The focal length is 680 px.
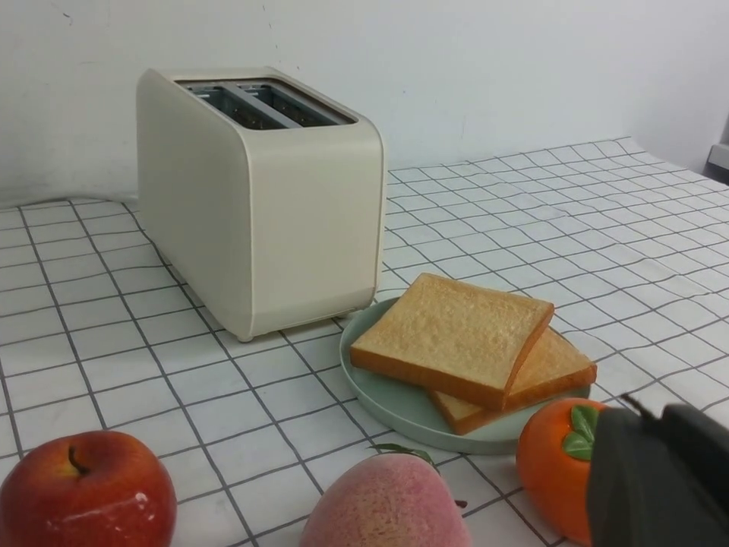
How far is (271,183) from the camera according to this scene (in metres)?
0.467

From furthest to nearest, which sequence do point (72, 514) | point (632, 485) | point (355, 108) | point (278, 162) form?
point (355, 108)
point (278, 162)
point (72, 514)
point (632, 485)

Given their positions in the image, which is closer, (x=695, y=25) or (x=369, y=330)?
(x=369, y=330)

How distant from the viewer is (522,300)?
539 millimetres

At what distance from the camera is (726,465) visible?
0.308 feet

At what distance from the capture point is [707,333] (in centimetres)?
66.2

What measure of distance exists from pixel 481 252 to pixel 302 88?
0.294m

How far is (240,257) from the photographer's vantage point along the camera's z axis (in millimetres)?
489

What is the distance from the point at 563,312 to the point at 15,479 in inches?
19.85

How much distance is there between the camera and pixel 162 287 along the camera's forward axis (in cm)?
61.8

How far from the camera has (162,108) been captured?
557 millimetres

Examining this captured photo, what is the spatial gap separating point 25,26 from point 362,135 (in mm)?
390

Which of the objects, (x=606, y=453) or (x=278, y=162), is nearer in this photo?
(x=606, y=453)

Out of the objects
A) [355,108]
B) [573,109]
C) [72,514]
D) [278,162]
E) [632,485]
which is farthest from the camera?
[573,109]

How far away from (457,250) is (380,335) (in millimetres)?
291

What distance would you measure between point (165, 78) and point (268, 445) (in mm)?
305

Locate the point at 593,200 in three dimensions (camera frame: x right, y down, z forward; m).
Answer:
(0.331, -0.105, 0.985)

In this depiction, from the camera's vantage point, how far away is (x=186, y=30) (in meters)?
0.751

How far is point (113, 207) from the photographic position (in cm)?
76.7

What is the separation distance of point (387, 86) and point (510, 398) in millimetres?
564

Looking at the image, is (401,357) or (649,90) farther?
(649,90)

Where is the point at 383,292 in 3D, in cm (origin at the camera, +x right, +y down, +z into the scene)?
(1.9, 1.8, 65.7)

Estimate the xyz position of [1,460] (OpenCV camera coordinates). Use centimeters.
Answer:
(-21.4, 11.1, 41.1)
